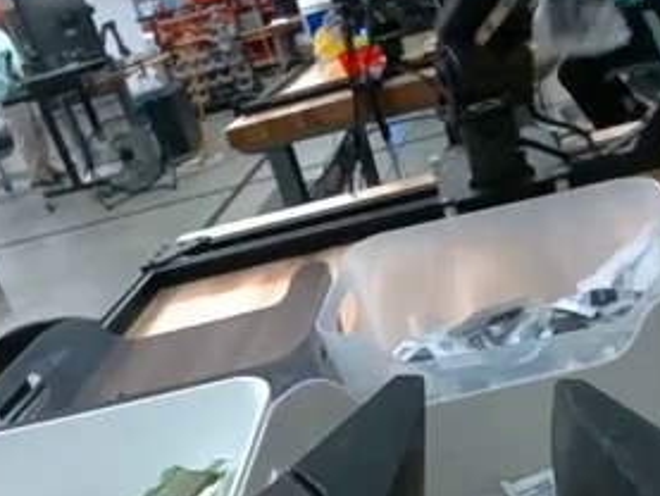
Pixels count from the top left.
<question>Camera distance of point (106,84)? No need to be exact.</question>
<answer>It's 451 centimeters away.</answer>
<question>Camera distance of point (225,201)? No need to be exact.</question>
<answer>It's 384 centimeters away.</answer>
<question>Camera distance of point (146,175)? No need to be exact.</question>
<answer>It's 461 centimeters away.</answer>
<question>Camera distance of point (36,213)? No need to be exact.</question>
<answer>It's 466 centimeters away.</answer>
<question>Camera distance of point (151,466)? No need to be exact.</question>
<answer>It's 39 centimeters away.</answer>
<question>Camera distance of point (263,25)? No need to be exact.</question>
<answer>It's 455 centimeters away.</answer>
